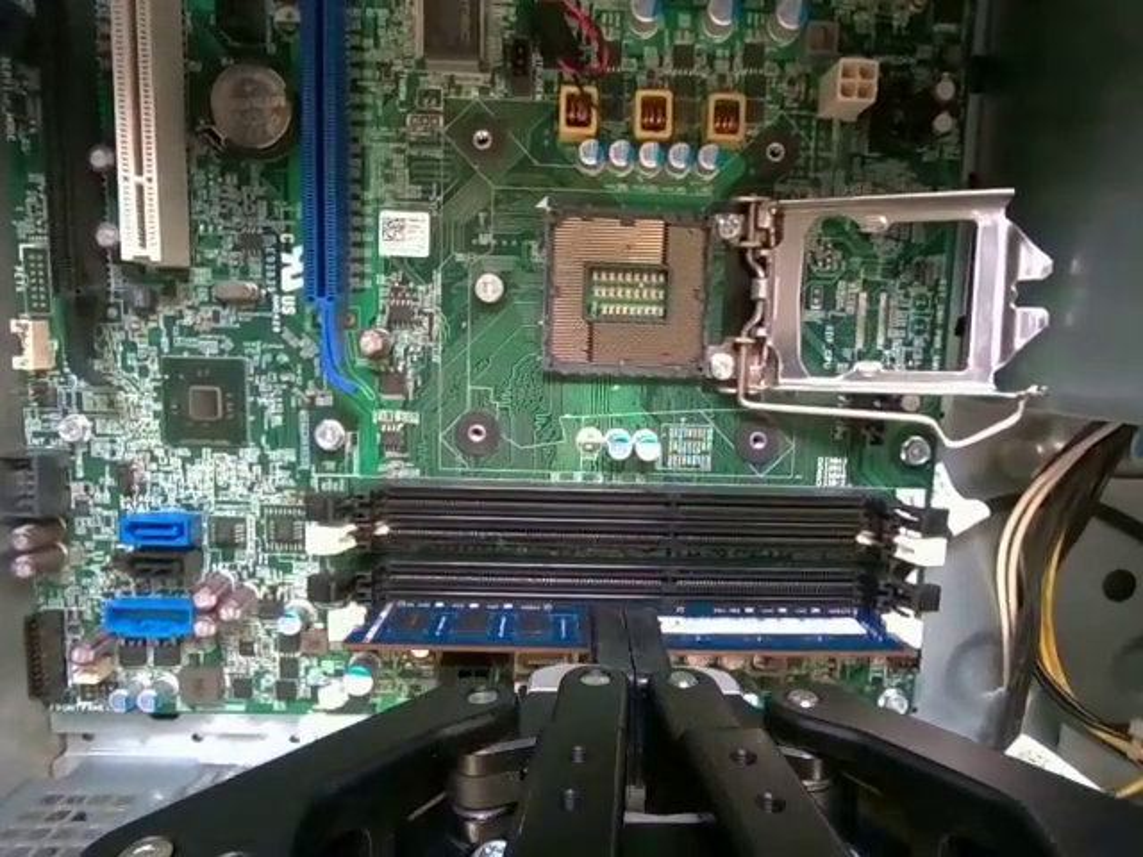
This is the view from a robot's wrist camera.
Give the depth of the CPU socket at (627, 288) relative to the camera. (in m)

0.18 m

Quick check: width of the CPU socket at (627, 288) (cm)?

4 cm

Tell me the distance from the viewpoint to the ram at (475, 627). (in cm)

18 cm

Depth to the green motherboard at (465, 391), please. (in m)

0.19 m

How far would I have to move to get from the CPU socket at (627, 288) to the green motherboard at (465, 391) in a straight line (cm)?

5 cm

